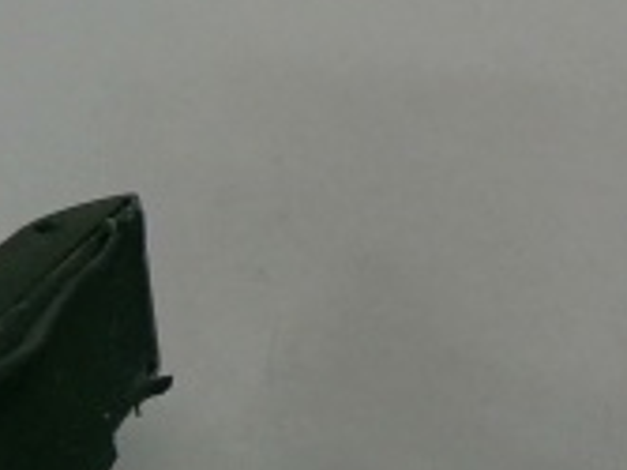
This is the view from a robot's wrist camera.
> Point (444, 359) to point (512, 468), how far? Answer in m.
0.019
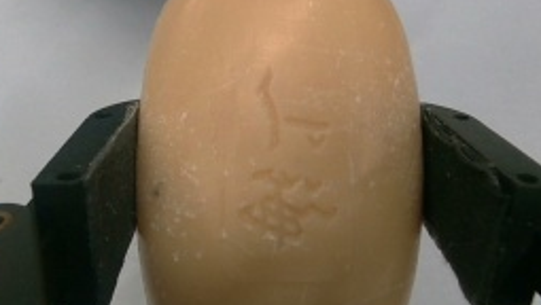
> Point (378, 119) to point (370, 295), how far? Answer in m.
0.033
